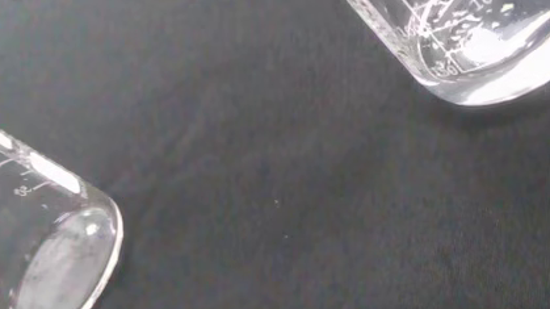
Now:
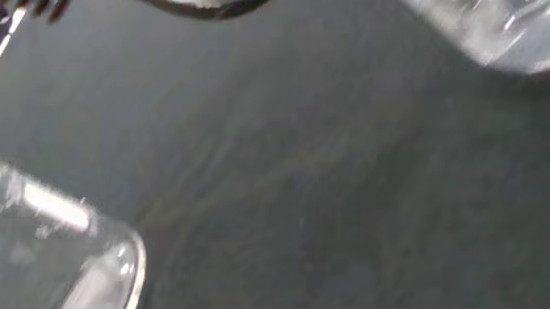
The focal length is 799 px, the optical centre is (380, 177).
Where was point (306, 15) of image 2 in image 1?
[268, 23]
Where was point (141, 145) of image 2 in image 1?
[100, 117]
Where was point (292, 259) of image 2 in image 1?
[269, 230]
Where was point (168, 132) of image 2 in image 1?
[130, 109]
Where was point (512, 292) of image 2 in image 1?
[452, 264]
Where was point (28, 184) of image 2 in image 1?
[29, 153]
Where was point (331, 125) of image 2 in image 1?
[299, 124]
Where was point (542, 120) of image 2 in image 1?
[475, 143]
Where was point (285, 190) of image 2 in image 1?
[259, 173]
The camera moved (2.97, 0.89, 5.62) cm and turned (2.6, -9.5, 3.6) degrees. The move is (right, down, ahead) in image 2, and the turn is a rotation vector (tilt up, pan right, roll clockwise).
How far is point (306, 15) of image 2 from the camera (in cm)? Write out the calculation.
In image 1: (268, 23)
Lens distortion: small
With the camera's turn undone = (268, 23) rotated by (-2.6, 9.5, -3.6) degrees = (393, 65)
Disparity in x = 393 - 306 = 87 px
Pixels from centre = 393 - 380 = 13 px
Depth = (focal length * move right - pixels from centre * move ahead) / disparity = (799 * 2.97 - 13 * 5.62) / 87 = (2373.03 - 73.06) / 87 = 2299.97 / 87 = 26.4 cm
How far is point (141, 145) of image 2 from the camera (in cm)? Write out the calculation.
In image 1: (100, 117)
Lens distortion: small
With the camera's turn undone = (100, 117) rotated by (-2.6, 9.5, -3.6) degrees = (240, 168)
Disparity in x = 240 - 141 = 99 px
Pixels from centre = 240 - 380 = -140 px
Depth = (focal length * move right - pixels from centre * move ahead) / disparity = (799 * 2.97 - (-140) * 5.62) / 99 = (2373.03 - (-786.8)) / 99 = 3159.83 / 99 = 31.9 cm
